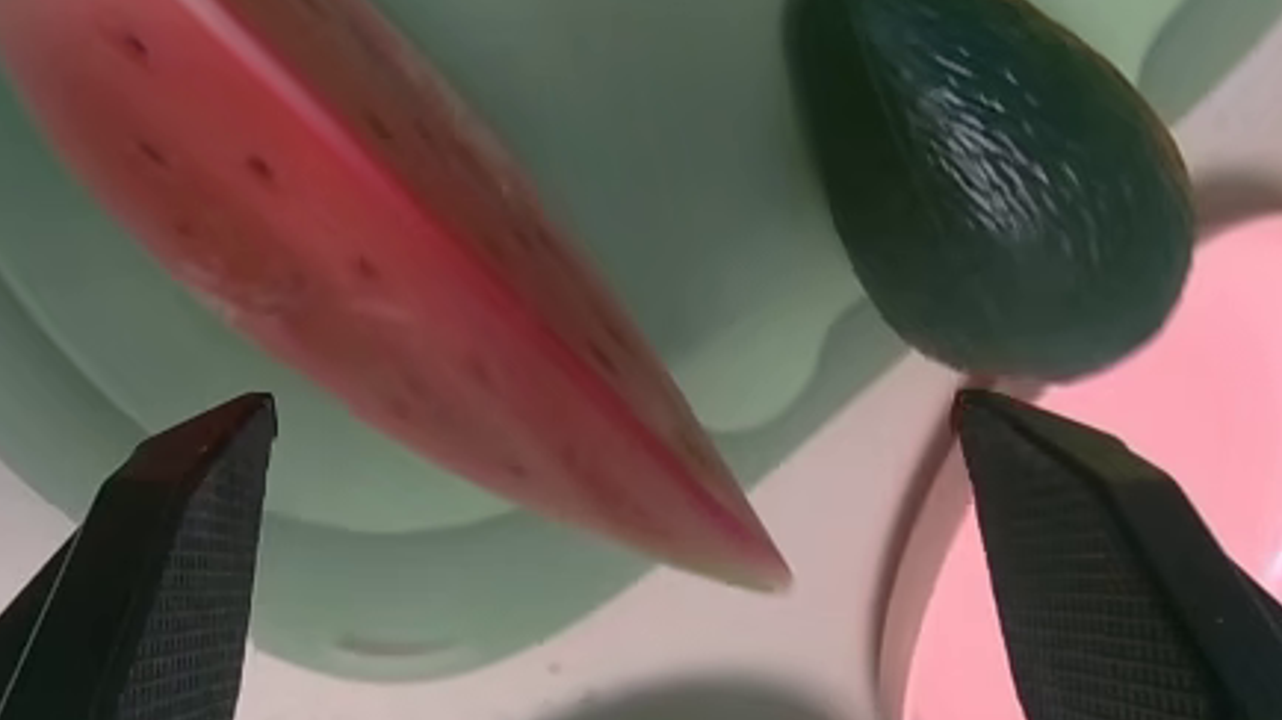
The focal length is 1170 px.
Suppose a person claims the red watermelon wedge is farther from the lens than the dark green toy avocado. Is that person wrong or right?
Wrong
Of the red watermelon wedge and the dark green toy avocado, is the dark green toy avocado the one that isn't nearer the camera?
Yes
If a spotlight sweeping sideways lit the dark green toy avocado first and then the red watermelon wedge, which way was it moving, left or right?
Left
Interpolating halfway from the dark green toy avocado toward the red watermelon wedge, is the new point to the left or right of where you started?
Left
